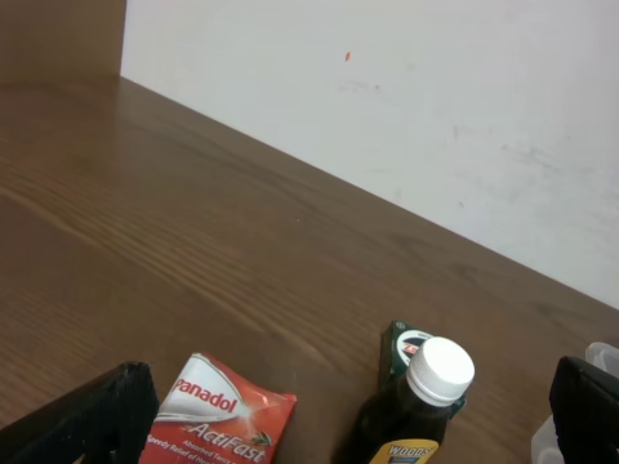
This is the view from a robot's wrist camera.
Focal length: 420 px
How wide is the white cap seen at <441, 369>, for grasping purposes?
(A) 1.1 in
(B) 0.5 in

A

what's the real distance the white cap seen at <441, 369> to the small dark bottle seen at <399, 429>
(A) 3.0 in
(B) 1.7 in
(C) 5.5 in

B

What's the depth to the white cap seen at <441, 369>?
(A) 17.5 in
(B) 38.4 in
(C) 8.0 in

C

